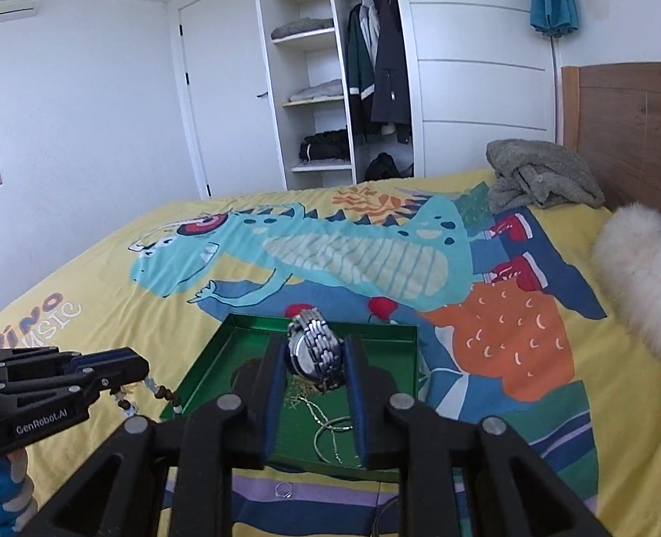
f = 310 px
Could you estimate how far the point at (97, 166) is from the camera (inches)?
60.7 inches
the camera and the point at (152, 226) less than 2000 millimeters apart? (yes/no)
Yes
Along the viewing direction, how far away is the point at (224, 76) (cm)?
194.3 centimeters
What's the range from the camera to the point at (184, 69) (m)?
1.968 meters
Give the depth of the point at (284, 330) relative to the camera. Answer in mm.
475 millimeters
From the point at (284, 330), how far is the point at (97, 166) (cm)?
196.8 centimeters
